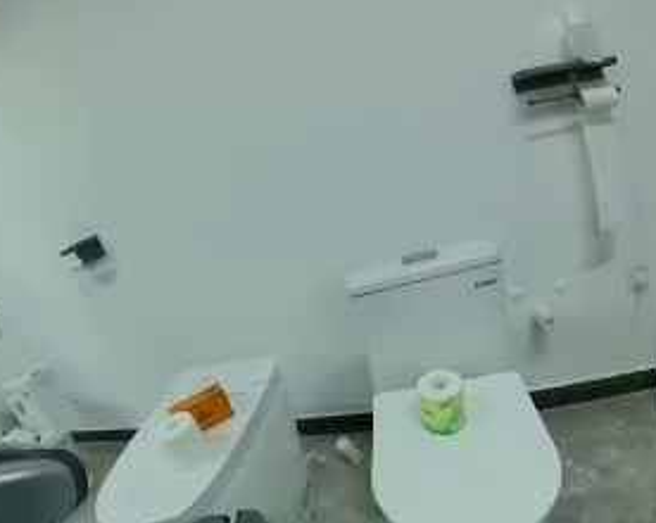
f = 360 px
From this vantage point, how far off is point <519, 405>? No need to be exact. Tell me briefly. 747 millimeters or so.
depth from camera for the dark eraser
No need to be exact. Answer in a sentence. I don't see any dark eraser in this image.
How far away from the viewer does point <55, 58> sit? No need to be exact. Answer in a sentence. That's 1141 millimeters.
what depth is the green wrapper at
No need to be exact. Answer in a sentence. I'd estimate 700 millimeters.
